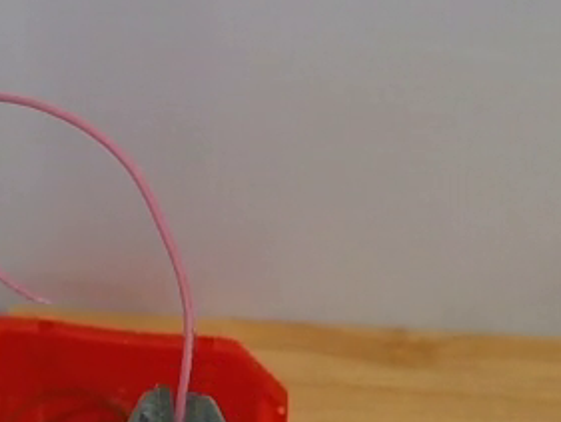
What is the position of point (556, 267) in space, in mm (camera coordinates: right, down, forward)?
(172, 37, 567)

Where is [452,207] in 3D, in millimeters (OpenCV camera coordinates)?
(97, -1, 515)

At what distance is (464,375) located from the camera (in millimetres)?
593

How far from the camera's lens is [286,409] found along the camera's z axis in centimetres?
50.3

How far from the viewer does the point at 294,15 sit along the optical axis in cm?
40.4

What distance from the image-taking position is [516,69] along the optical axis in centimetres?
44.1

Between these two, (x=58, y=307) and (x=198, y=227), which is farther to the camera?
(x=58, y=307)

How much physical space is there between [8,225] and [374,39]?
0.231 meters

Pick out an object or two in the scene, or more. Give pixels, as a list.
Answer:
- thin pink cable (140, 183)

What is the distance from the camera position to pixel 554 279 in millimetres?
577

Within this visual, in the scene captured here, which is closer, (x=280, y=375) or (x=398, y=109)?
(x=398, y=109)

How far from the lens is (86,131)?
0.438 meters

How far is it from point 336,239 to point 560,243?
0.138m

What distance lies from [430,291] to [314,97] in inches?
7.56

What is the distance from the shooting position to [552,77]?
1.469 ft

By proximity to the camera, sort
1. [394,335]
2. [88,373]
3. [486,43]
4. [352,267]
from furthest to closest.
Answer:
[394,335] → [352,267] → [88,373] → [486,43]

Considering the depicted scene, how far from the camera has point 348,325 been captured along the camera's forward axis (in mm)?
600

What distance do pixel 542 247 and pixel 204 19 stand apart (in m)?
0.269
